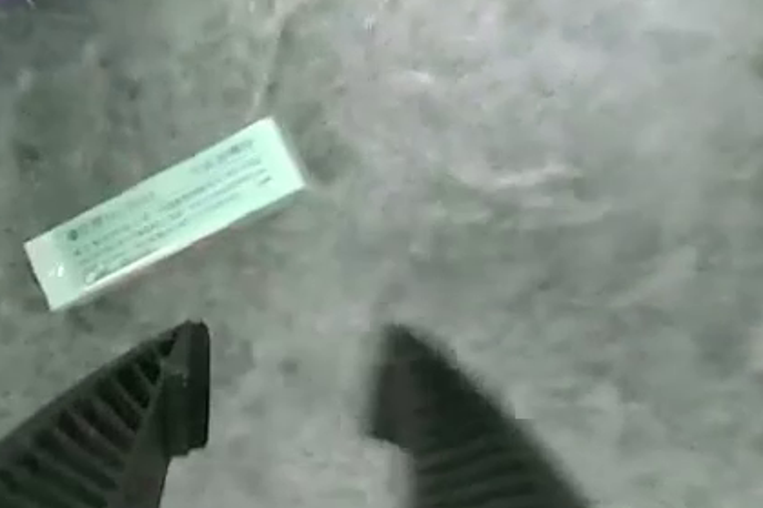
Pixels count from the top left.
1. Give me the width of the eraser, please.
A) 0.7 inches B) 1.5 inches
A
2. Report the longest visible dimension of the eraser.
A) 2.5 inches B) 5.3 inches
A
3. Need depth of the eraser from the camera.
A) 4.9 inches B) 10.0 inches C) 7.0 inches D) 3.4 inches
C
